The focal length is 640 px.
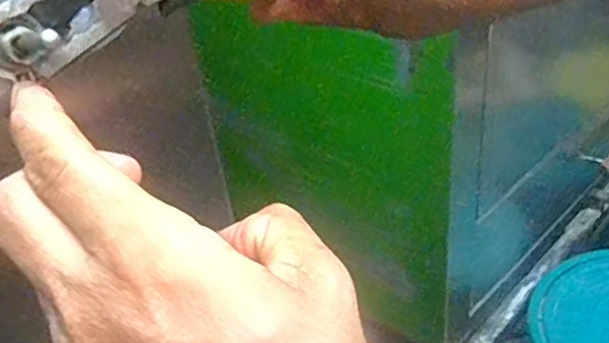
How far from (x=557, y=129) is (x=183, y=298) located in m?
1.231

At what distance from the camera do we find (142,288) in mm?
173

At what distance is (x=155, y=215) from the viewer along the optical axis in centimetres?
18.5

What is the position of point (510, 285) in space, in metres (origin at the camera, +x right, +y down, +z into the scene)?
(0.405, 0.223, 1.204)

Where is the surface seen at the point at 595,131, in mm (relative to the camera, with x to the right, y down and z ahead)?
(603, -85, 1274)

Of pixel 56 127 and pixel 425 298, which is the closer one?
pixel 56 127

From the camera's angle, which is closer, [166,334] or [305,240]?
[166,334]

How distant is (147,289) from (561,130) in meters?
1.240

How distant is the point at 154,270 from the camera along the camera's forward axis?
17.5cm

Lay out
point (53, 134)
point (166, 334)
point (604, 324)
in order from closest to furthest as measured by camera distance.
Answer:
point (166, 334) < point (53, 134) < point (604, 324)

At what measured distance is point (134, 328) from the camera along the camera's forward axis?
173mm

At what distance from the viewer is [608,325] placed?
1.088 metres

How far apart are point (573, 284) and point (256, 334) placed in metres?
1.125

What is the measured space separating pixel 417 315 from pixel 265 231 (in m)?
0.969

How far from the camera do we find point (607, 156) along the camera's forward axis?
4.214 feet

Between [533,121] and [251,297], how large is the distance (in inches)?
47.57

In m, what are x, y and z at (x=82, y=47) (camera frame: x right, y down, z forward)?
(-0.069, -0.038, 0.222)

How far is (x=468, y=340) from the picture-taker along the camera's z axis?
1.132 metres

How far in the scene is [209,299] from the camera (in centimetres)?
17.4

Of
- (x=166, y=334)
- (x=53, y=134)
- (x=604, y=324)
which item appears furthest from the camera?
(x=604, y=324)

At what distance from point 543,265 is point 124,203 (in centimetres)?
131.0

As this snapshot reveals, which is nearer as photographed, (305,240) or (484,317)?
(305,240)

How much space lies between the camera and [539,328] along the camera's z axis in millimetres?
1064
